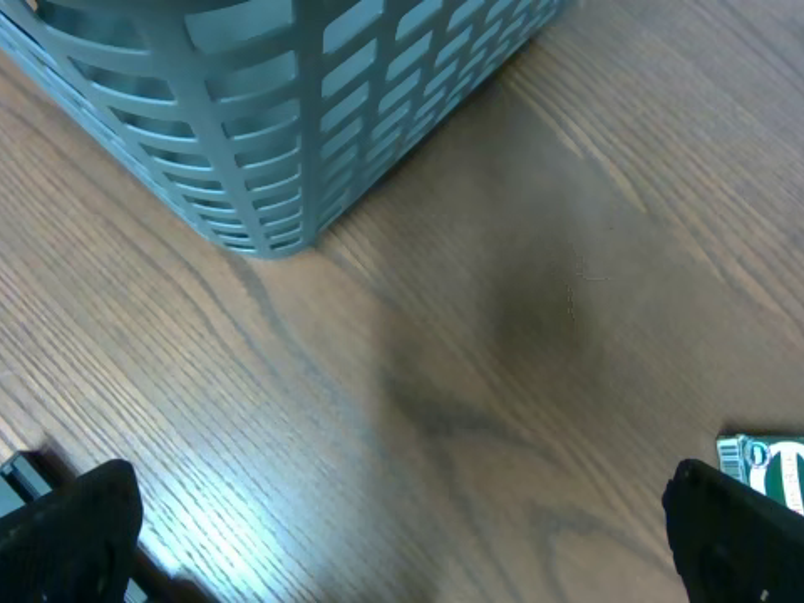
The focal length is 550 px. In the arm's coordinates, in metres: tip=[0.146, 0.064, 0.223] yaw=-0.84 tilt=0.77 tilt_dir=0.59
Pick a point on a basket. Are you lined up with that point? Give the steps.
Basket: at (255, 101)
Going straight down, the gripper lands at: (342, 480)
Error right in the image ≈ -0.038 m
Error up in the image ≈ 0.113 m
Image right, in the arm's axes = (cos(yaw), sin(yaw)) = (cos(-0.84), sin(-0.84)) = (0.667, -0.745)
Image up, in the arm's axes = (-sin(yaw), cos(yaw)) = (0.745, 0.667)
Move = error right × image right + error up × image up = -0.038 × (0.667, -0.745) + 0.113 × (0.745, 0.667) = (0.059, 0.104) m
New position = tip + move = (0.146, 0.064) + (0.059, 0.104) = (0.205, 0.168) m
Distance to move = √(0.059² + 0.104²) = 0.120 m
Lined up (within 0.02 m)? 0.120 ≥ 0.02, so no
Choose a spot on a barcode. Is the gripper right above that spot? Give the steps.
Barcode: at (727, 446)
Going straight down, the gripper lands at: (342, 480)
Error right in the image ≈ 0.245 m
Error up in the image ≈ 0.021 m
Image right, in the arm's axes = (cos(yaw), sin(yaw)) = (cos(-0.84), sin(-0.84)) = (0.667, -0.745)
Image up, in the arm's axes = (-sin(yaw), cos(yaw)) = (0.745, 0.667)
Move = error right × image right + error up × image up = 0.245 × (0.667, -0.745) + 0.021 × (0.745, 0.667) = (0.179, -0.169) m
New position = tip + move = (0.146, 0.064) + (0.179, -0.169) = (0.325, -0.105) m
Distance to move = √(0.179² + (-0.169)²) = 0.246 m
Lined up (within 0.02 m)? 0.246 ≥ 0.02, so no
